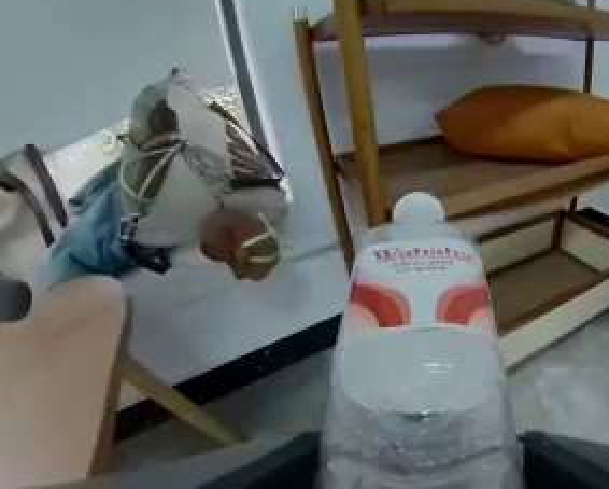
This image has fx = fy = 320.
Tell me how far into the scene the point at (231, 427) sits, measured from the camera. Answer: Approx. 27.4in.
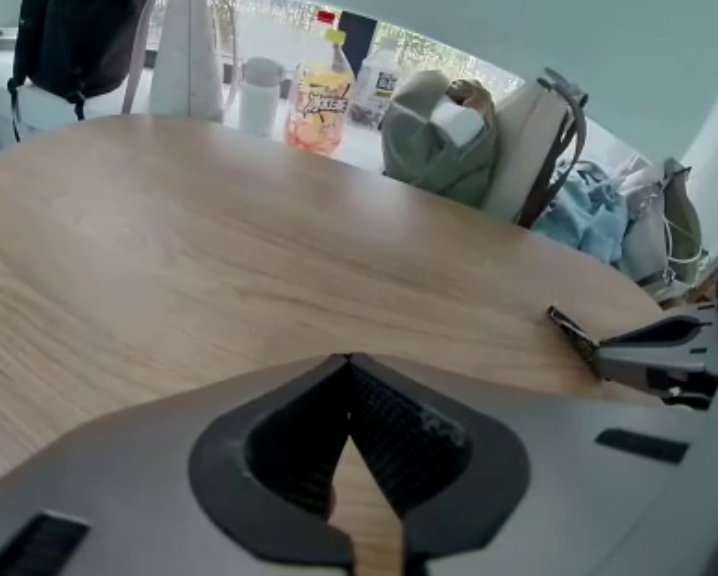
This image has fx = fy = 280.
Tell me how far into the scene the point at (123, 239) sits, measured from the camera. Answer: Approx. 6.9in.
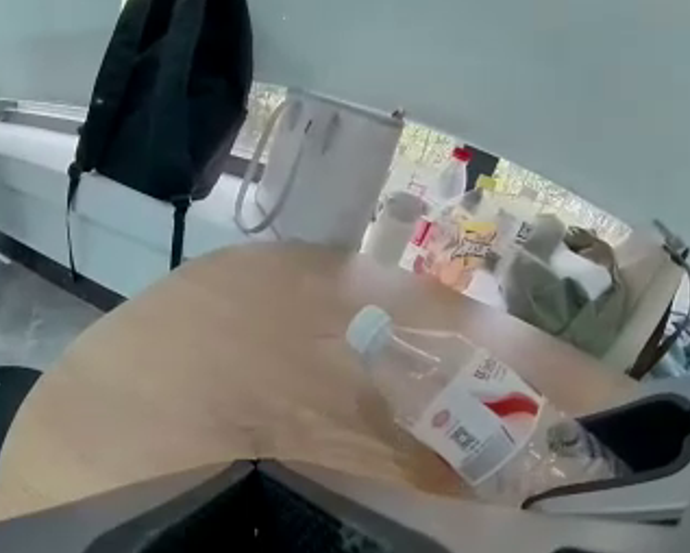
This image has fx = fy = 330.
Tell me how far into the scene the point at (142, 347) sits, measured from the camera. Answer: Approx. 7.4in.
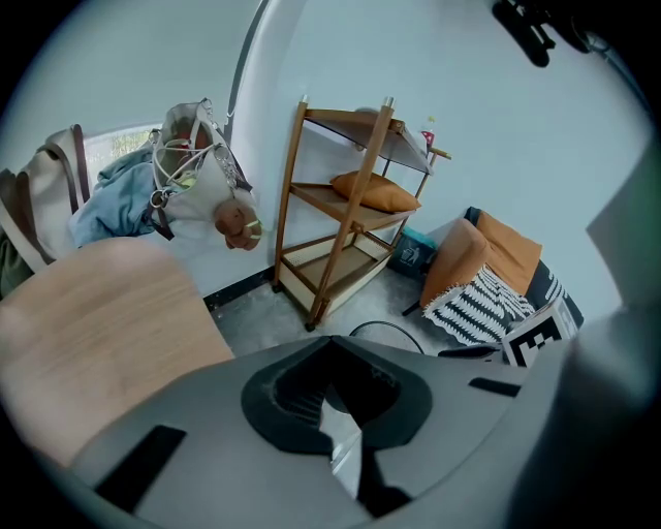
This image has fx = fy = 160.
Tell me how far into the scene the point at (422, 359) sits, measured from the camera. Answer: Approx. 2.6in.
